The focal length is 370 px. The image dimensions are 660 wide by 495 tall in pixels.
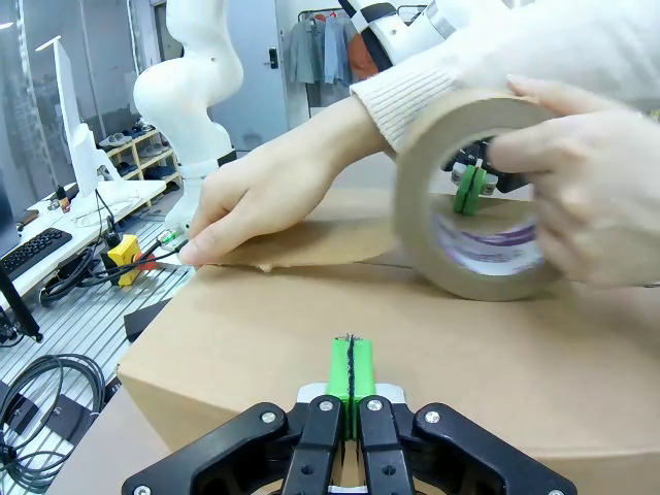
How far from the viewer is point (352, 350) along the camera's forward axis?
13.8 centimetres

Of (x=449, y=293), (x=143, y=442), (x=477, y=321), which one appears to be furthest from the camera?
(x=143, y=442)

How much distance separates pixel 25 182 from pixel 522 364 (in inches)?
122.77

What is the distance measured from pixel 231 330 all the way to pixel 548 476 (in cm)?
17.3

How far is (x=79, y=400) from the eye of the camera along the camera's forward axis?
43.6cm

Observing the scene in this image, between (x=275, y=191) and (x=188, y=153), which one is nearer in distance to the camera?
(x=275, y=191)

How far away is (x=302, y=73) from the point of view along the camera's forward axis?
363.1 cm

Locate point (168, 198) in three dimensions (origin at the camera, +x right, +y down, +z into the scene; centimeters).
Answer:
(-146.9, -53.0, 314.1)

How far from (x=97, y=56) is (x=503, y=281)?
11.840 feet

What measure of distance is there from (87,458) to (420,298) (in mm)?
283

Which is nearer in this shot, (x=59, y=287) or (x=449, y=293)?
(x=449, y=293)

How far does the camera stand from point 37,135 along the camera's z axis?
6.884ft

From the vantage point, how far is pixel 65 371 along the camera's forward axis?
1.578ft

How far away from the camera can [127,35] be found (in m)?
2.782

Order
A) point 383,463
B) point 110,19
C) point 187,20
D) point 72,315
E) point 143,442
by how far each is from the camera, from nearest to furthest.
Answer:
point 383,463
point 143,442
point 187,20
point 72,315
point 110,19

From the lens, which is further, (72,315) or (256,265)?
(72,315)

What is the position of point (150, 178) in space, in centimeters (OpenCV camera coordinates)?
(-166.7, -72.0, 312.1)

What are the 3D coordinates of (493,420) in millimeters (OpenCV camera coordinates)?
(69, 70, 139)

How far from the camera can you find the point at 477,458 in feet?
0.247

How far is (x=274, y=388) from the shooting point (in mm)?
168

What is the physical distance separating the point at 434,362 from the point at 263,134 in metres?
4.000

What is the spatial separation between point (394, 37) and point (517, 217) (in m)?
0.324

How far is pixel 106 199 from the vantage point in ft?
3.013
